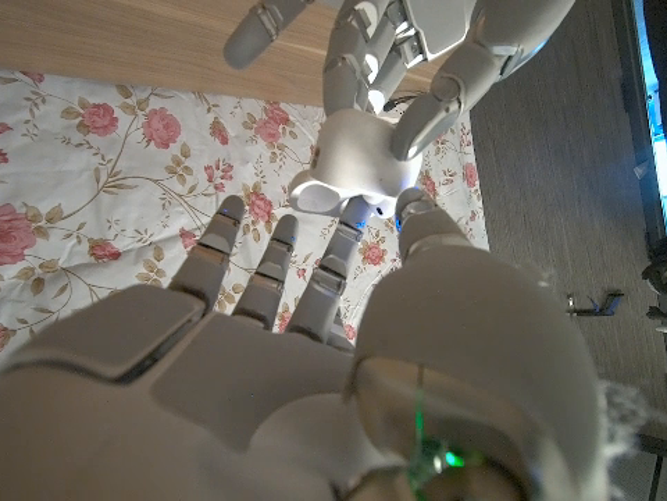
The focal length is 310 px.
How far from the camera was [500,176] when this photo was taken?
1.806m

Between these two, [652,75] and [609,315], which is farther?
[609,315]

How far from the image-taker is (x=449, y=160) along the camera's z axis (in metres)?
1.028

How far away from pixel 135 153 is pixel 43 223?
16.5 centimetres

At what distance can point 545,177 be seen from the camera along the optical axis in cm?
165.8

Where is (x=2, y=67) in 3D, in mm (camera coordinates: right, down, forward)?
(-455, -231, 420)

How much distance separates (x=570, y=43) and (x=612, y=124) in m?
0.399

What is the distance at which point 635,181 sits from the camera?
55.89 inches

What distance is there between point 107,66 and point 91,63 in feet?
0.066

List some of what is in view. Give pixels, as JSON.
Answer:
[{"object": "earbud case", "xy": [356, 167]}]

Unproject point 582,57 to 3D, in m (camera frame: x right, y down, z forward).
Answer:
(1.142, -0.813, 1.468)

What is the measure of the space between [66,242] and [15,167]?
0.112 metres

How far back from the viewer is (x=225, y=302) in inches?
23.12

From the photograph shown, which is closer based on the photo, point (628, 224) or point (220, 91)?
point (220, 91)

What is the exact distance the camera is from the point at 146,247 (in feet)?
1.709

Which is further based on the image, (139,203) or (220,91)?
(220,91)

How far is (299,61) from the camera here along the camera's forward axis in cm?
57.2

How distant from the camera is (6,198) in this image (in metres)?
0.425
